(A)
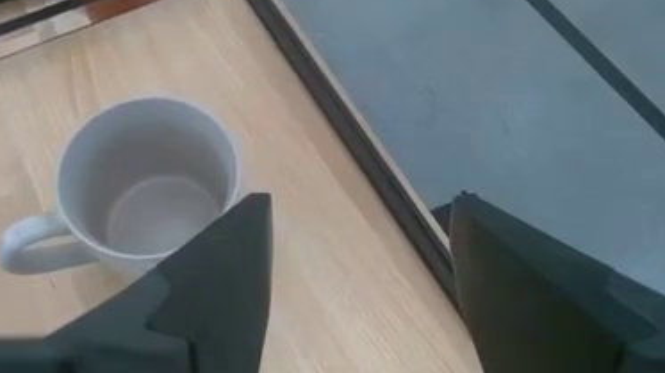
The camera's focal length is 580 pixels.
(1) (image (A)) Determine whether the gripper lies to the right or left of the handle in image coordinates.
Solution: Right.
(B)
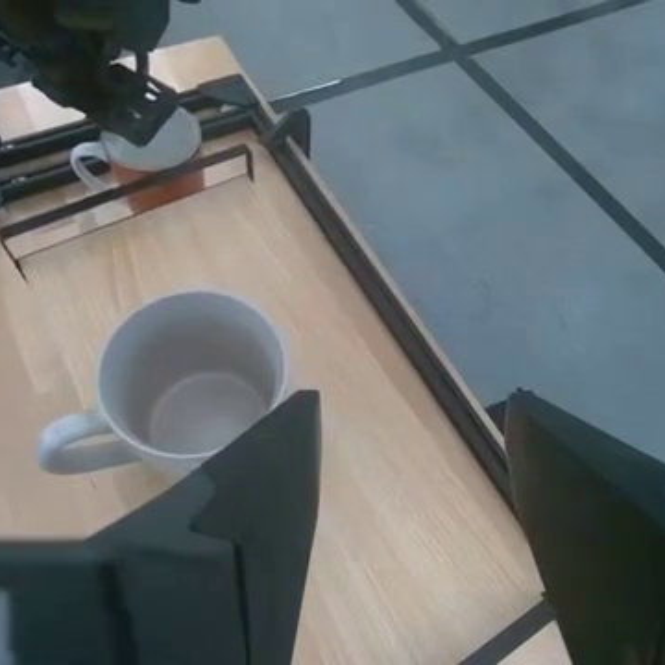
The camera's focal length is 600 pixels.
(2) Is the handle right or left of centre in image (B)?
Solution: Left.
